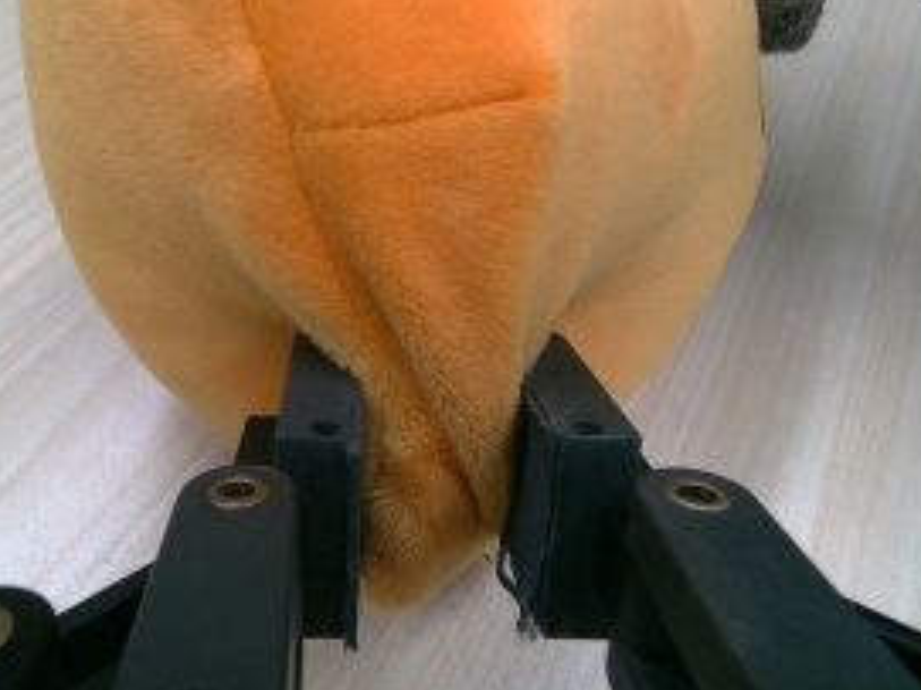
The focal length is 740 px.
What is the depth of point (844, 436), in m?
0.17
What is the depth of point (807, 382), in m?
0.17
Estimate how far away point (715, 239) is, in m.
0.11
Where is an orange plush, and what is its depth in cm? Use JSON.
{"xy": [389, 192], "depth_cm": 7.2}
